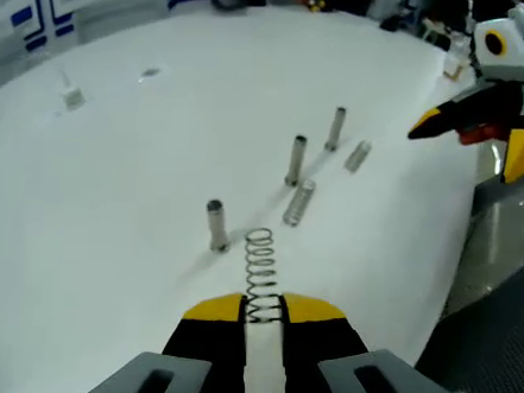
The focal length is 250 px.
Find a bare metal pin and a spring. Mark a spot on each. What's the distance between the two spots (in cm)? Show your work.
Bare metal pin: at (330, 146), depth ≈ 30.7 cm
Spring: at (254, 247), depth ≈ 21.3 cm
Offset in the image plane ≈ 13.7 cm
Depth offset = 30.7 - 21.3 = 9.4 cm
Total distance = √(offset in the image plane² + depth offset²) = √(13.7² + 9.4²) = 16.6 cm
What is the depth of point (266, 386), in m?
0.13
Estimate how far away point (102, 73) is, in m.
0.47
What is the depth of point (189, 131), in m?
0.32
